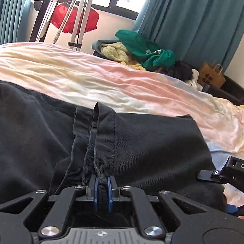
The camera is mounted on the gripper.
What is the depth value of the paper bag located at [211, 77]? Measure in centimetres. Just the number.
173.0
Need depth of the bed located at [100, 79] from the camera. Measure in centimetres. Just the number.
54.1
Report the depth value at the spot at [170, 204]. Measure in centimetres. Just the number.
8.0
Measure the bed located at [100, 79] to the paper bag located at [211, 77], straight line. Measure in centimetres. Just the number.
164.2
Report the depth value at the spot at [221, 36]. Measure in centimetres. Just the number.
173.3
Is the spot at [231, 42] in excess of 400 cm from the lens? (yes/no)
no
